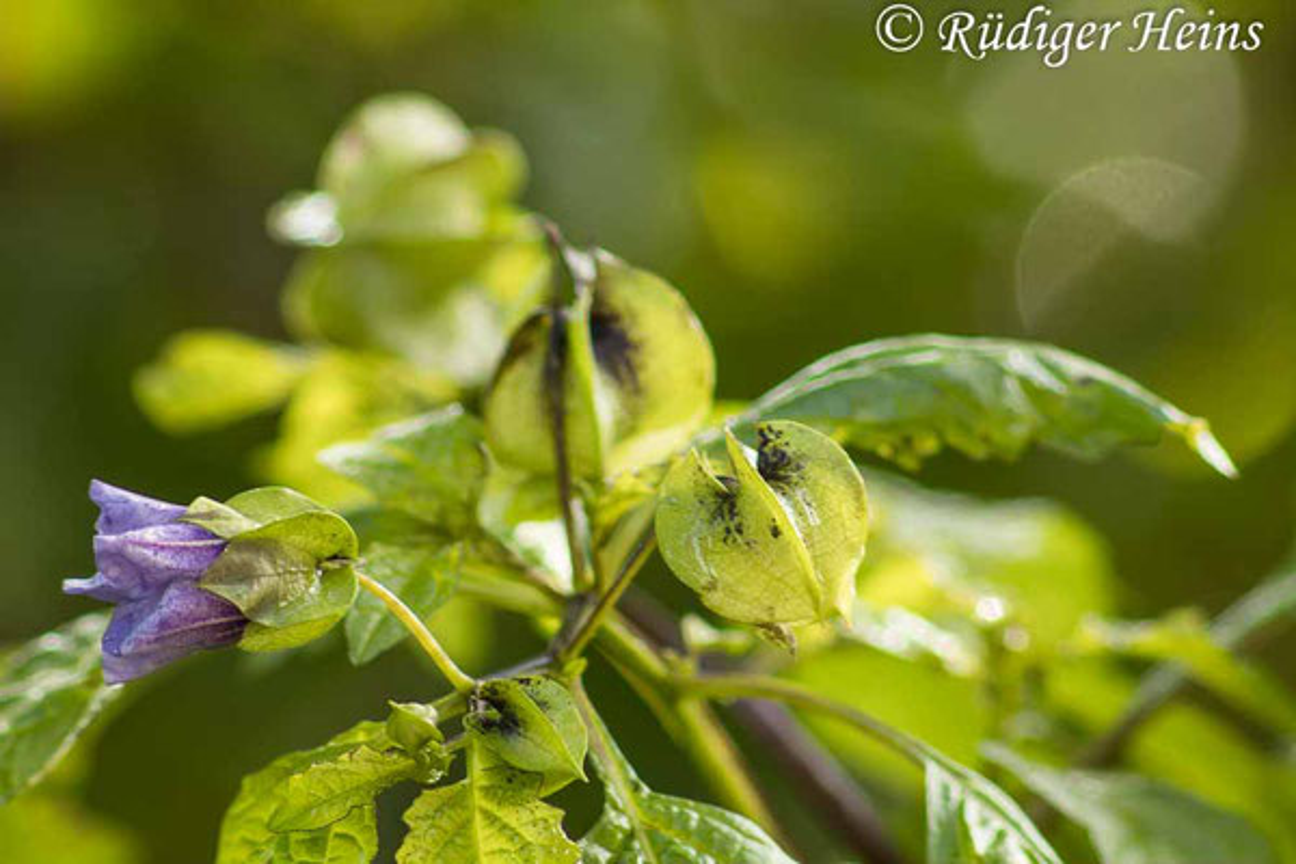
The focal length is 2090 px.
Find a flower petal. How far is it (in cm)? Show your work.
Pixel: (167, 629)
Opposite edges: (104, 653), (234, 605)
Size in the image = √((234 - 104)² + (653 - 605)²) = 139 px
Actual size ≈ 1.6 cm
Distance from the camera = focal length · actual size / size in the image = 2090 · 1.6 / 139 = 24.1 cm
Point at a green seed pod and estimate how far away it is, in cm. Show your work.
Pixel: (605, 379)
Opposite edges: (493, 452), (696, 318)
Size in the image = √((696 - 493)² + (452 - 318)²) = 243 px
Actual size ≈ 3.3 cm
Distance from the camera = focal length · actual size / size in the image = 2090 · 3.3 / 243 = 28.4 cm
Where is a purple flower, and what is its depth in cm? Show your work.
Pixel: (154, 584)
Opposite edges: (122, 489), (176, 659)
Size in the image = √((176 - 122)² + (659 - 489)²) = 178 px
Actual size ≈ 2.0 cm
Distance from the camera = focal length · actual size / size in the image = 2090 · 2.0 / 178 = 23.5 cm
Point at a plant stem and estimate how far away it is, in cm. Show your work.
Pixel: (558, 396)
Opposite edges: (549, 223), (579, 586)
Size in the image = √((579 - 549)² + (586 - 223)²) = 364 px
Actual size ≈ 4.8 cm
Distance from the camera = focal length · actual size / size in the image = 2090 · 4.8 / 364 = 27.6 cm
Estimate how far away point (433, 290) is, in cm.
38.0
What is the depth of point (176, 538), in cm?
23.8
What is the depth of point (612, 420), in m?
0.283
